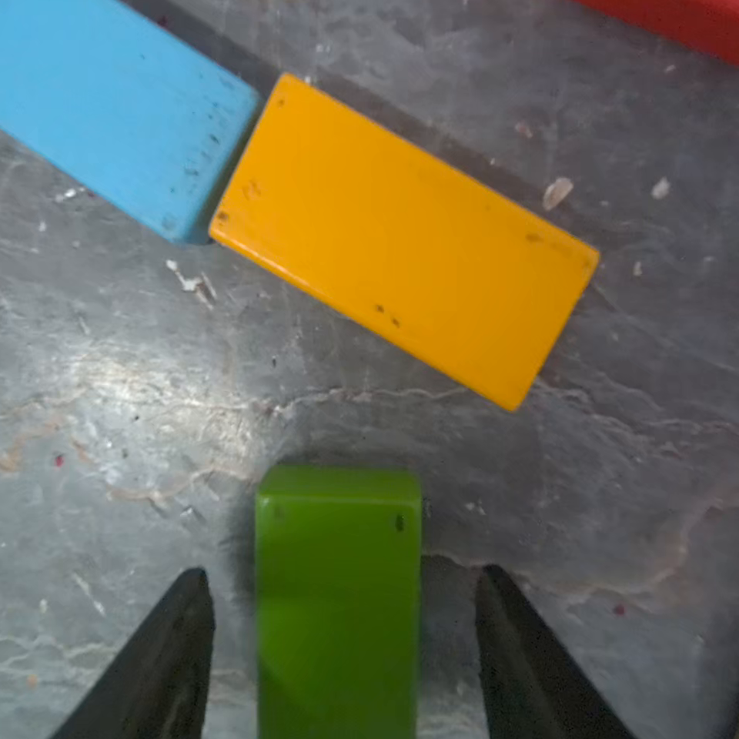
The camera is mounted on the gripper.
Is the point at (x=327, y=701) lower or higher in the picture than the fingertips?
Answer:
lower
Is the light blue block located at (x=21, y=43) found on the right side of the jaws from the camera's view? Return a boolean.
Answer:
false
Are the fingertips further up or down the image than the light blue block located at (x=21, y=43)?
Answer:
down
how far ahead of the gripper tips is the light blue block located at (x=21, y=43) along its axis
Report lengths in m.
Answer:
about 0.037 meters
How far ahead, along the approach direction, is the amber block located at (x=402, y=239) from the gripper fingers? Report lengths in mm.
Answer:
about 21 millimeters
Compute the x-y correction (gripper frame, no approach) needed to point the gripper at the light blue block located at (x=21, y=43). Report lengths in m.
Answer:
left: 0.057 meters, up: 0.087 meters
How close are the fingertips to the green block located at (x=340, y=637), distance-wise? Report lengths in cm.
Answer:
about 0.4 centimeters
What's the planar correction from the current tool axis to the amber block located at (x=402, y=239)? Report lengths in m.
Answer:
right: 0.009 meters, up: 0.060 meters
